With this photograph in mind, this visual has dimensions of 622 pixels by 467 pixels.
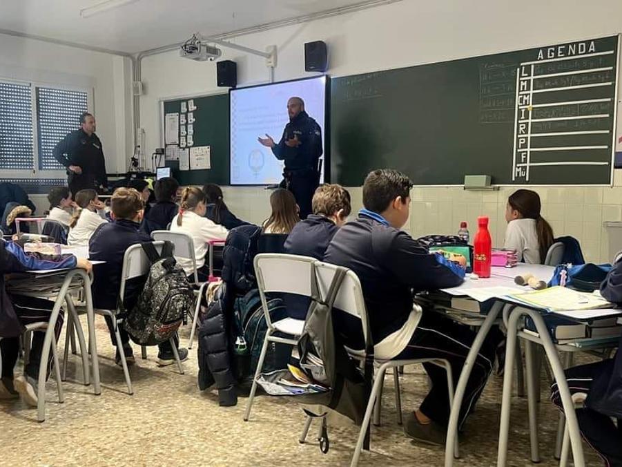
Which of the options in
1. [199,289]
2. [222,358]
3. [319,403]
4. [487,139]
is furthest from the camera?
[487,139]

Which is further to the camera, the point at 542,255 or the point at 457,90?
the point at 457,90

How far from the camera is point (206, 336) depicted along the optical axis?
301cm

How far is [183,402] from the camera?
311 centimetres

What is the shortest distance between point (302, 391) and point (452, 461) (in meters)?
0.64

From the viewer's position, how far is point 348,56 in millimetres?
6228

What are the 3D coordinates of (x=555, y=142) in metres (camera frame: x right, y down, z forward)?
(2.03, -0.76, 4.97)

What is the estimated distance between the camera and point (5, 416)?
2.91 metres

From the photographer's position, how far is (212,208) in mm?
5255

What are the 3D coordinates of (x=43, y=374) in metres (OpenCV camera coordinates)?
(-1.29, 0.68, 2.87)

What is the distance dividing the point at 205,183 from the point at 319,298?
5.78 m

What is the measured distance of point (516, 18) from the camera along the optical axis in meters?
5.09

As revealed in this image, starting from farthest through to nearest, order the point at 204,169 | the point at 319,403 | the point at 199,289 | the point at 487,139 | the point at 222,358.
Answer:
the point at 204,169 → the point at 487,139 → the point at 199,289 → the point at 222,358 → the point at 319,403

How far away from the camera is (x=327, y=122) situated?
20.8 ft

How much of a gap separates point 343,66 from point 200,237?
2.84 metres

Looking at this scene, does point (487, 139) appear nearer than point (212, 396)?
No

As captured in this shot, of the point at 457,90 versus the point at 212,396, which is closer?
the point at 212,396

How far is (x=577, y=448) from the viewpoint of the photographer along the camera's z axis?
1.85 m

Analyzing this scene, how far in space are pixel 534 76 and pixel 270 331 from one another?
354 centimetres

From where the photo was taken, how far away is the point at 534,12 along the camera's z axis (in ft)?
16.4

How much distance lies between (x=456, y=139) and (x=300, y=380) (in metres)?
3.88

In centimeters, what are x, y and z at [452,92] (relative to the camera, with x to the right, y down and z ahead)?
(131, -130, 551)

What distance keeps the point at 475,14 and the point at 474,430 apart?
3910 millimetres
